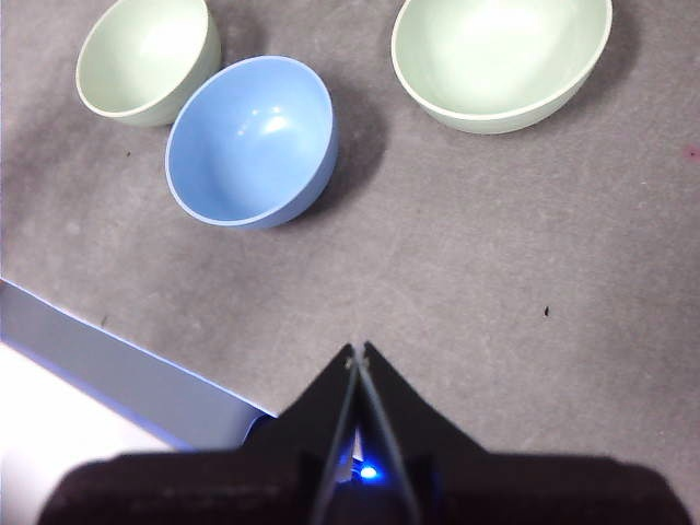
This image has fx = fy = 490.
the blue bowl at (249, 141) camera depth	42 centimeters
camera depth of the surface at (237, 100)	40 centimeters
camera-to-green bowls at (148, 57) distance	48 centimeters
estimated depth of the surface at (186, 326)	39 centimeters
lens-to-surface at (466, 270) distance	33 centimeters
